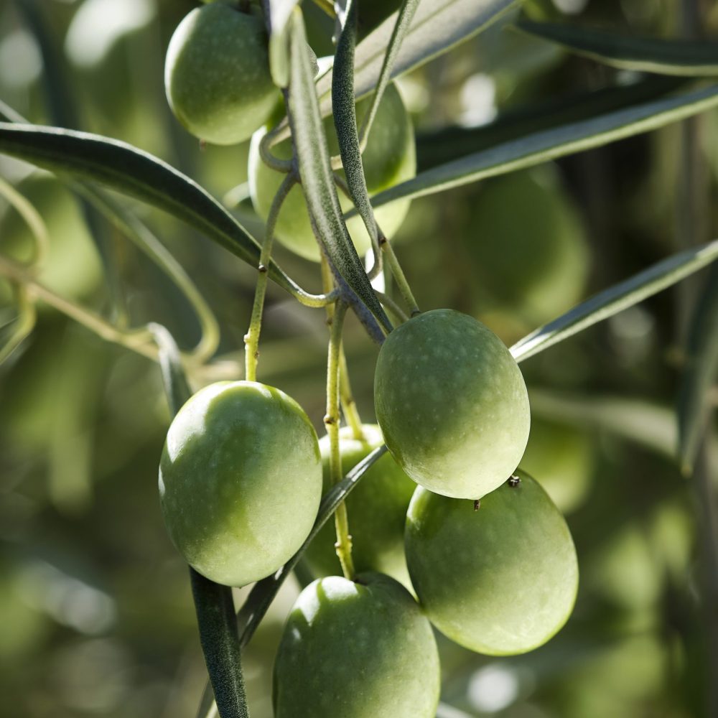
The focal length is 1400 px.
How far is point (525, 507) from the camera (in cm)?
17.2
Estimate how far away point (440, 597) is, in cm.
17.4
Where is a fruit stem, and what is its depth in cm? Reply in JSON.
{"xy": [334, 434], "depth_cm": 17.6}
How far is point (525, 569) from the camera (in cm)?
17.1
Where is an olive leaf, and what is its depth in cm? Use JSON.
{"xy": [323, 176], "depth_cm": 15.9}
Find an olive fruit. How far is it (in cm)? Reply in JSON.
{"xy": [240, 480], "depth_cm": 16.1}
